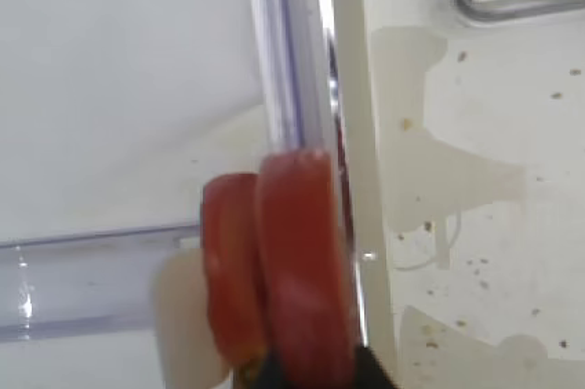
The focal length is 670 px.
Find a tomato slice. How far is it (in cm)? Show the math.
Location: (311, 305)
Endpoints: (267, 286), (348, 275)
Size in pixels = sqrt((348 - 267)**2 + (286 - 275)**2) = 82 px
True size ~ 1.3 cm
Depth = focal length * true size / size in pixels = 670 * 1.3 / 82 = 10.6 cm
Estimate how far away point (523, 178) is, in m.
0.206
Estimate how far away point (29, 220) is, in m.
0.225
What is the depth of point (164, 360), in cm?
16.7
